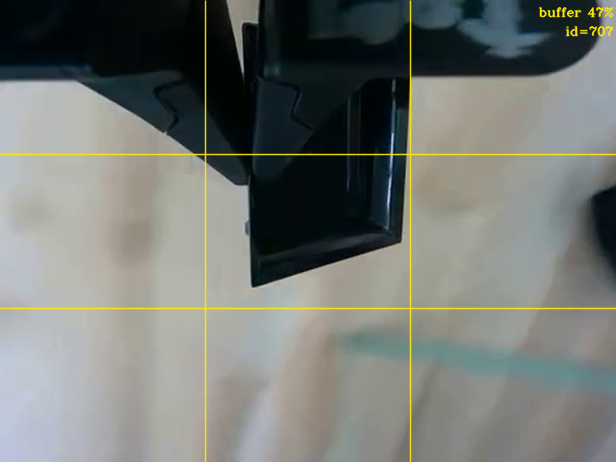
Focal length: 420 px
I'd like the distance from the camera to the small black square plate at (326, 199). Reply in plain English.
Looks like 0.126 m.

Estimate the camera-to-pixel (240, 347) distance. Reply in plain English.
Somewhere near 0.261 m.

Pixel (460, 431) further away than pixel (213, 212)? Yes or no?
Yes

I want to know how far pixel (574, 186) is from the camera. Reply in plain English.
Its depth is about 0.215 m.

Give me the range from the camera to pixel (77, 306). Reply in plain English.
Around 0.255 m.

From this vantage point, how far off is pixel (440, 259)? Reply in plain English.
Looks like 0.233 m.

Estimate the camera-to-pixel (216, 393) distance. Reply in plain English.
Estimated at 0.276 m.

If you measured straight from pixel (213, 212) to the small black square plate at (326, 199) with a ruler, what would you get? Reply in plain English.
My estimate is 0.118 m.

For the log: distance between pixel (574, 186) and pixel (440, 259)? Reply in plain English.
0.074 m or so.

